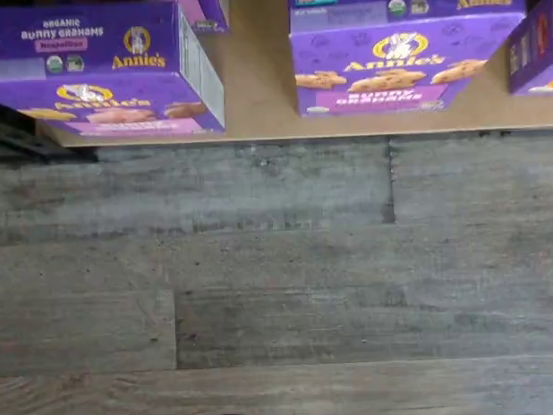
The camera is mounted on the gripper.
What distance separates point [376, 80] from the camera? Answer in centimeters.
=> Approx. 40.7 centimeters.
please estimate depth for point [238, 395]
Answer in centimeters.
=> Approx. 56.8 centimeters.
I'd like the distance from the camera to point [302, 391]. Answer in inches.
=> Approx. 22.2 inches.
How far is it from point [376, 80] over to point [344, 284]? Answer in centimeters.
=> Approx. 24.1 centimeters.
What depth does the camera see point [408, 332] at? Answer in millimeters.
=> Approx. 561 millimeters.
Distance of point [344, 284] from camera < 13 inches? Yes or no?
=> No.
